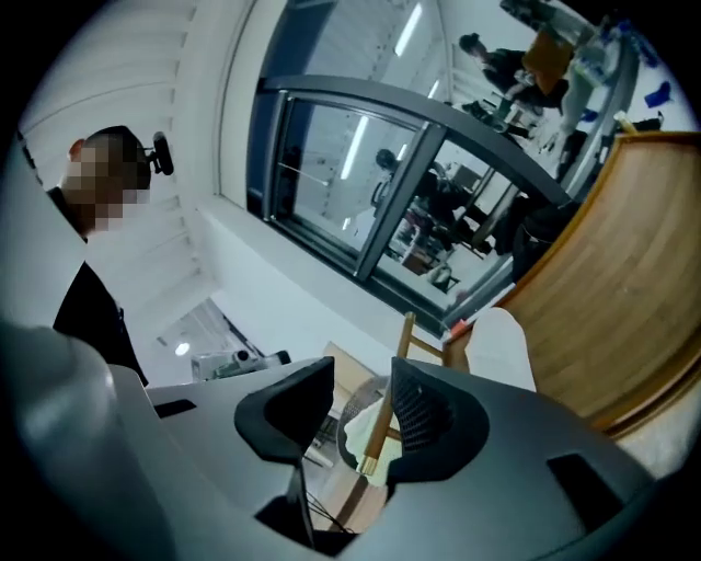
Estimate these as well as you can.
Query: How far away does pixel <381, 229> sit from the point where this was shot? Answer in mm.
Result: I'd say 782 mm.
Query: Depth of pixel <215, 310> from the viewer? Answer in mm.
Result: It's about 4056 mm away.
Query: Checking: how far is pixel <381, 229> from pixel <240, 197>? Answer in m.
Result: I get 1.140 m.
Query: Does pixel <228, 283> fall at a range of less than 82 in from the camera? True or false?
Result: True
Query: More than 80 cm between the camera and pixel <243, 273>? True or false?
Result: True
